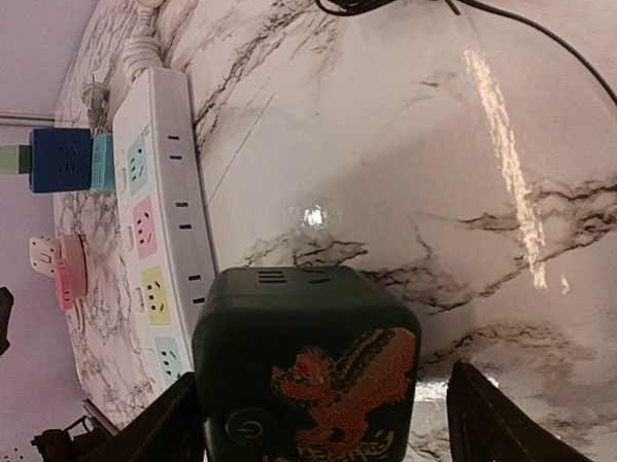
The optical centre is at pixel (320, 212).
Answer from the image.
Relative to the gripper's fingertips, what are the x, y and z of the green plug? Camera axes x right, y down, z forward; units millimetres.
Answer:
(-273, -102, 140)
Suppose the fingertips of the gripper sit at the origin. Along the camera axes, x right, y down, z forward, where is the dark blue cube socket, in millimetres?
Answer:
(-237, -108, 170)
